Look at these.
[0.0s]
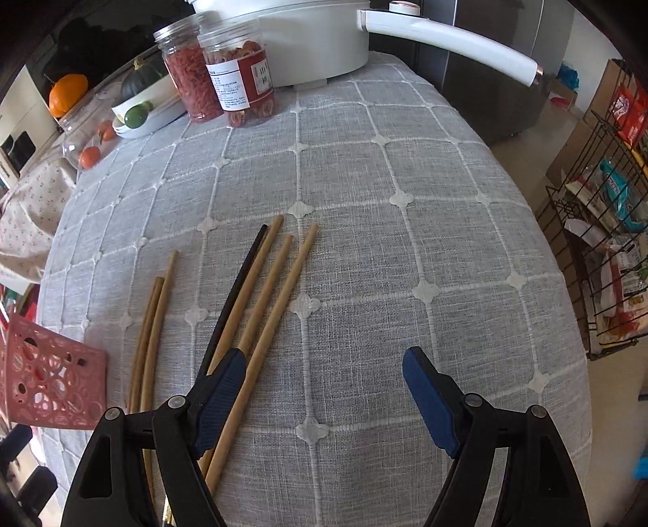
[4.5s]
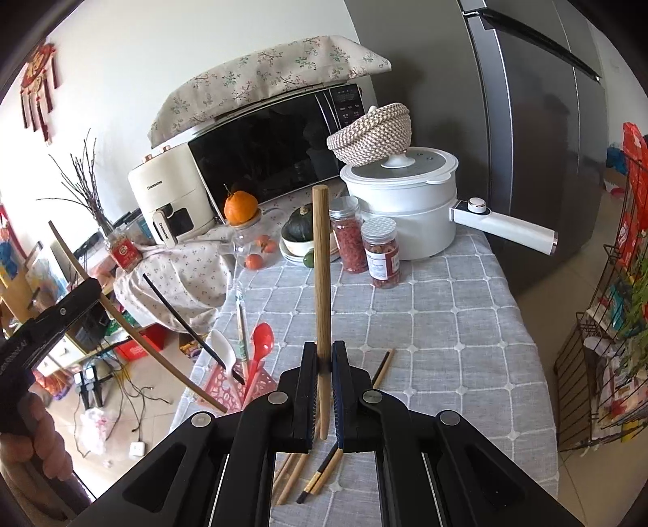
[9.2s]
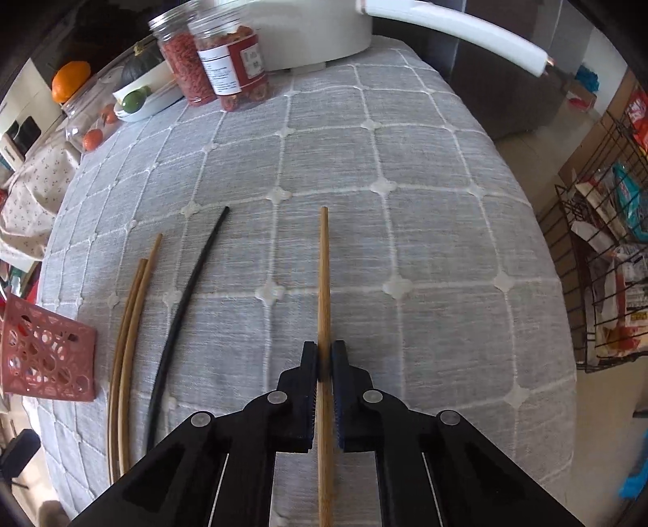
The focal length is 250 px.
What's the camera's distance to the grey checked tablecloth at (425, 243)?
0.139 m
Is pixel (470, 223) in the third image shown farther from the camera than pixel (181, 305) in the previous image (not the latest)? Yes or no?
No
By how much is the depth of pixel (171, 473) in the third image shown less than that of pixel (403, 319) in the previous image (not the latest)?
0.342 m
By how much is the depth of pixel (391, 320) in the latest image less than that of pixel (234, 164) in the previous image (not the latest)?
0.405 m
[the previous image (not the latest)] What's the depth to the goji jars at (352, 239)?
0.445 m
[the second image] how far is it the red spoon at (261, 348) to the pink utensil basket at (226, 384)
0.102 m
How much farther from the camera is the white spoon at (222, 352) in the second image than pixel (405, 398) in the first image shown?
0.170 m
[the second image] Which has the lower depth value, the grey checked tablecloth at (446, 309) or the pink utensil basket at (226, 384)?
The pink utensil basket
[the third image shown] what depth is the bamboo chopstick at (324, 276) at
0.133 m
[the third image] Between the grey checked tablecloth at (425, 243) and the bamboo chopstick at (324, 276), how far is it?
0.064 m
